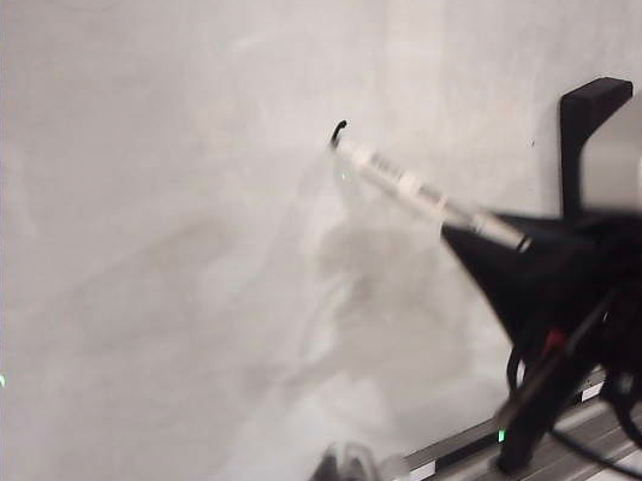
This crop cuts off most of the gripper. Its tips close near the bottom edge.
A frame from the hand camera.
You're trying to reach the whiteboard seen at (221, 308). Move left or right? I'm going with left.
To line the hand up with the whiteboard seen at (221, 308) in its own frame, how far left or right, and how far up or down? Shift 9.2 cm left and 10.2 cm down.
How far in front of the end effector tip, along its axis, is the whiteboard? Around 19.8 cm forward.
